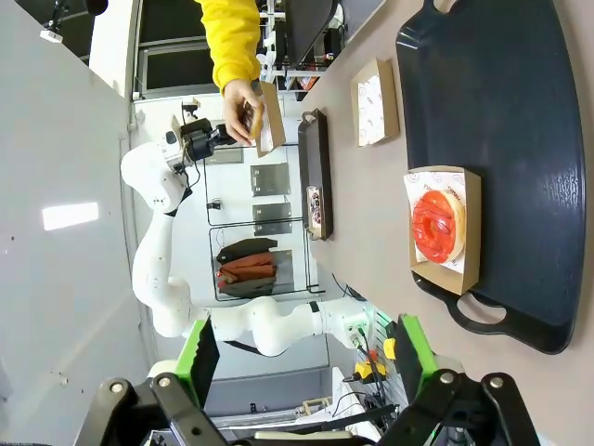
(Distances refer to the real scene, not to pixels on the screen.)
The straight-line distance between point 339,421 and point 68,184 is 2.86 meters.
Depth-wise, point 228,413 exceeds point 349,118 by 3.87 meters.
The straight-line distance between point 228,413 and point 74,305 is 3.25 meters.
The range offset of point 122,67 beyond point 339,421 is 2.89 meters.
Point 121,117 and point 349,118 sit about 4.02 meters from each other.
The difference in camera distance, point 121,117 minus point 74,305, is 1.38 meters.
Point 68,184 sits 2.45 meters from the camera.
